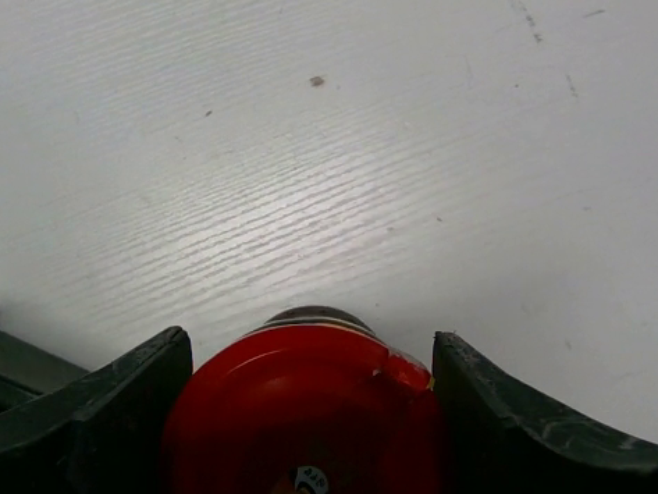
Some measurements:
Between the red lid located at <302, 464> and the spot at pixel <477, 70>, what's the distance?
Approximately 8.9 inches
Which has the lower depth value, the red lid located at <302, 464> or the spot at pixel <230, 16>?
The red lid located at <302, 464>
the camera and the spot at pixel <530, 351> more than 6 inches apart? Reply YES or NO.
YES
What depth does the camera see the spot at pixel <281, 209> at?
Approximately 10.6 inches
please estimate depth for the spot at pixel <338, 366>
Approximately 4.4 inches
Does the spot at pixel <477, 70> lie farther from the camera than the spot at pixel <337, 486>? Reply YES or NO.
YES
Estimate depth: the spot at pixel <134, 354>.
Approximately 4.8 inches
